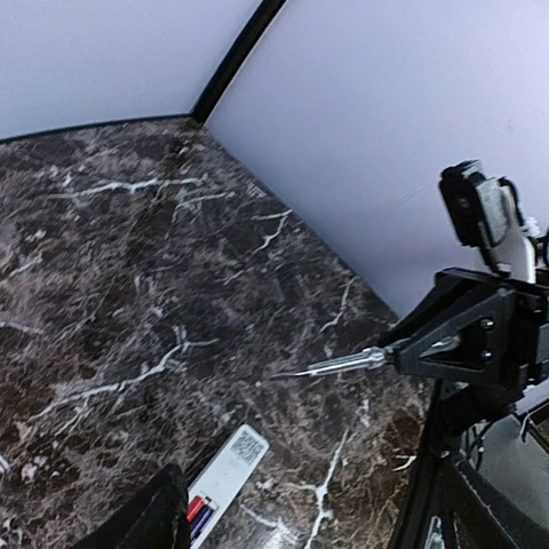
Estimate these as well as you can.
How far ahead of your fingertips is the QR code, counting only the way the gripper faces? -> 190mm
Left or right of the gripper: the QR code? -> left
